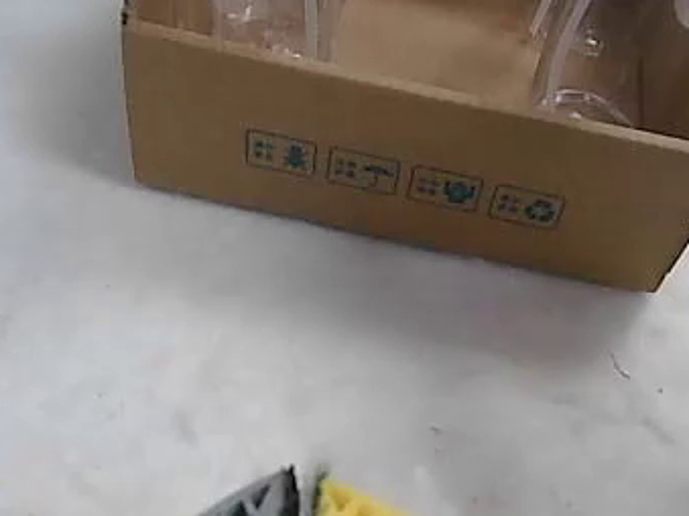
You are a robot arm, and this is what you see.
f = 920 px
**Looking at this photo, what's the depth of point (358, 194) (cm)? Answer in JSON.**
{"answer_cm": 28.7}

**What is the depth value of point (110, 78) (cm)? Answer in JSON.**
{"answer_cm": 33.6}

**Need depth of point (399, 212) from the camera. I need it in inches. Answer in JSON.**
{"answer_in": 11.4}

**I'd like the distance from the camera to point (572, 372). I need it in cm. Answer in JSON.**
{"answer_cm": 25.7}

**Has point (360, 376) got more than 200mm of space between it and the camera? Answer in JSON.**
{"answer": true}

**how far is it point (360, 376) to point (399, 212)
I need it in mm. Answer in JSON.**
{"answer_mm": 61}

